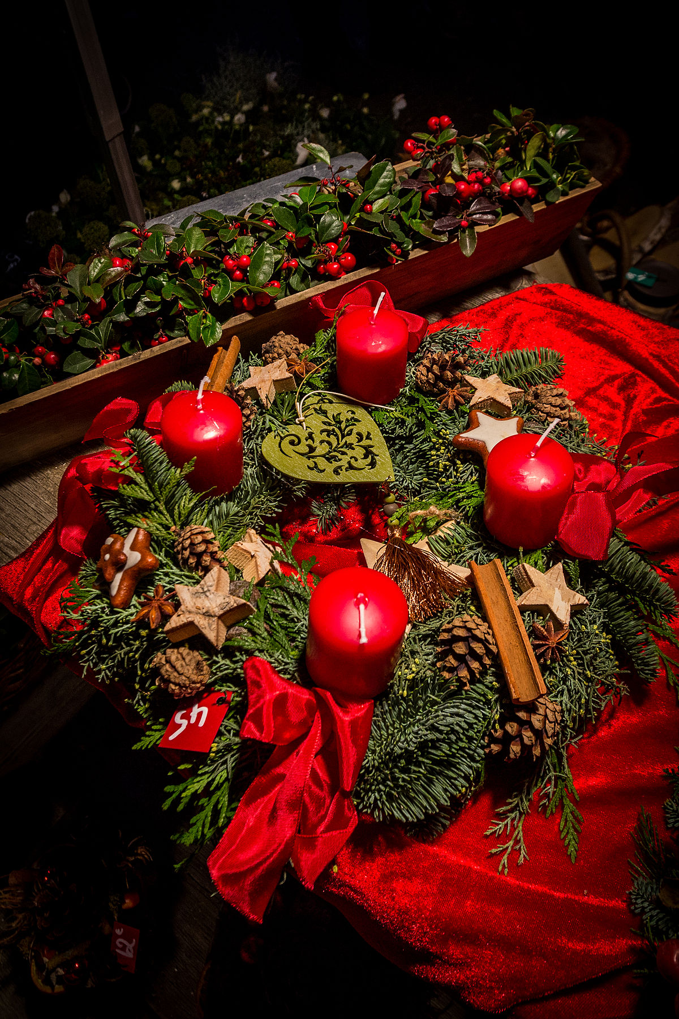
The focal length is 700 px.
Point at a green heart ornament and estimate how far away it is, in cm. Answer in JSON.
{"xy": [331, 445], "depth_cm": 54.0}
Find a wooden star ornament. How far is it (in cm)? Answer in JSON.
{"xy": [207, 609], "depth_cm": 43.8}
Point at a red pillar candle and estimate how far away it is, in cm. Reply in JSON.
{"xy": [355, 632], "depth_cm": 40.3}
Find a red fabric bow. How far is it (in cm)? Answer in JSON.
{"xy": [291, 789], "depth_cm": 43.5}
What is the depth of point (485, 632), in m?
0.448
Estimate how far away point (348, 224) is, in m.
0.657
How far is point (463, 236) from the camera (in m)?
0.685
